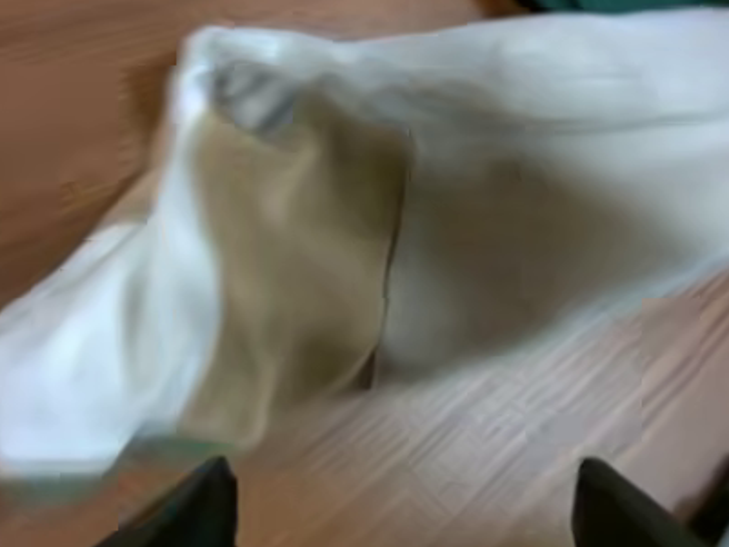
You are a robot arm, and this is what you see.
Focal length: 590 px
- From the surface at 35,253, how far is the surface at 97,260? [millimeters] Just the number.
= 18
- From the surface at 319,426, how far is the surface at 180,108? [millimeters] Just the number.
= 134
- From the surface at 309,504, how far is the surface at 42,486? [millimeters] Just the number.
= 97
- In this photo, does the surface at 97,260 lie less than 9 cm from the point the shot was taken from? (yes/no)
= No.
